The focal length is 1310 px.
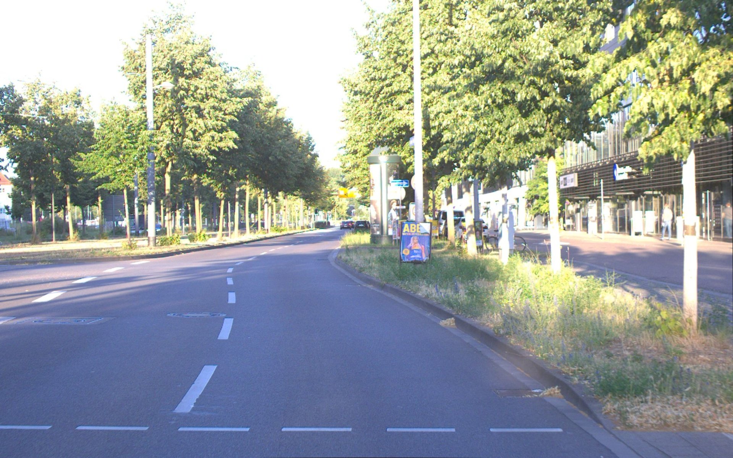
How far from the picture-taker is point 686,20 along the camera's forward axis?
11423mm

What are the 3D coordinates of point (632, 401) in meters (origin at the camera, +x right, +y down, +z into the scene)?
(1.97, 1.29, 9.61)

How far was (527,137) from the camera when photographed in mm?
21537

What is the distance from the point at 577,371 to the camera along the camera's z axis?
429 inches

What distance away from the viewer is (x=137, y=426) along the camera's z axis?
9.20 meters

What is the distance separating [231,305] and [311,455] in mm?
13059

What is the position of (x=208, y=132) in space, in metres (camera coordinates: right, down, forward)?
(-7.14, -4.19, 60.10)

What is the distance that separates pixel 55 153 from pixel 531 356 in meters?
70.1

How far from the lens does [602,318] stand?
15.4 meters

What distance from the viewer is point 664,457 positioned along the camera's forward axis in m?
8.07

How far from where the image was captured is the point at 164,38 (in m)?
59.5

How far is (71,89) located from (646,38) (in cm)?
7094

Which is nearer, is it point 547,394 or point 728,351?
point 547,394

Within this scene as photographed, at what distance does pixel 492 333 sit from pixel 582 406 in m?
5.04

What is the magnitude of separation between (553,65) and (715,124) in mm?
8255

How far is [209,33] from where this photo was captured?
6009 centimetres

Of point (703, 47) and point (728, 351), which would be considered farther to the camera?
point (728, 351)

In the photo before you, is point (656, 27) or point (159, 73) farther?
point (159, 73)

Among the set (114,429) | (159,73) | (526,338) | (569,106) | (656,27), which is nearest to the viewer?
(114,429)

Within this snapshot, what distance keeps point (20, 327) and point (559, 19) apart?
383 inches

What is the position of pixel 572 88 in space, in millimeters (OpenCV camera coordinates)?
(3328, -2150, 20881)

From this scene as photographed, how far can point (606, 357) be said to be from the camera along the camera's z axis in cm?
1244

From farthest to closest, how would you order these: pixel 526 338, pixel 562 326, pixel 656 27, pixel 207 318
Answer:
pixel 207 318 → pixel 562 326 → pixel 526 338 → pixel 656 27
